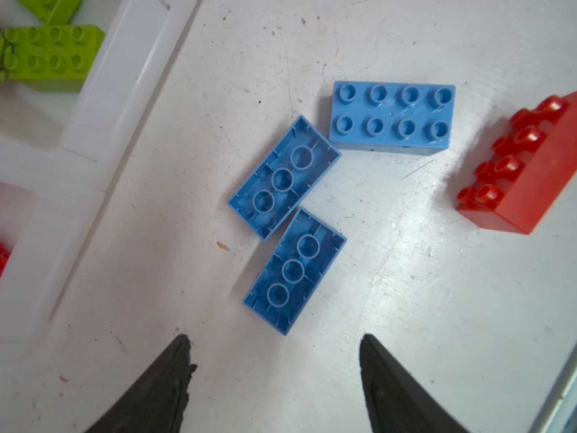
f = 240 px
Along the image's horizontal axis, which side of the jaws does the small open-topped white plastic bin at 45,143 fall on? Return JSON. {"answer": "left"}
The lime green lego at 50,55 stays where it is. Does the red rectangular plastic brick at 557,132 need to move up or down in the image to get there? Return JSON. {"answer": "up"}
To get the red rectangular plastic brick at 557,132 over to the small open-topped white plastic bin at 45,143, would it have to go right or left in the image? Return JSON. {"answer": "left"}
